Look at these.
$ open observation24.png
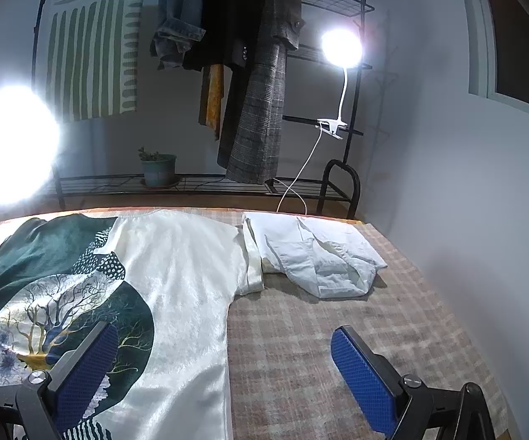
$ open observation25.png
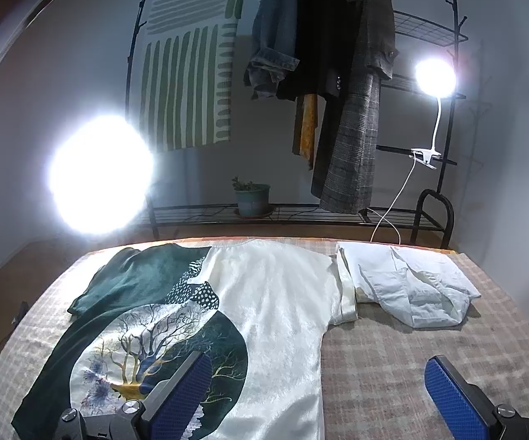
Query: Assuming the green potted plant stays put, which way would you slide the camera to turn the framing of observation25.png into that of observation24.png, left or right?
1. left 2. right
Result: 2
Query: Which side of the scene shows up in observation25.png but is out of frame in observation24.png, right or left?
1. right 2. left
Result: 2
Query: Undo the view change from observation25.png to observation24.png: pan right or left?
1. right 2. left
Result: 2
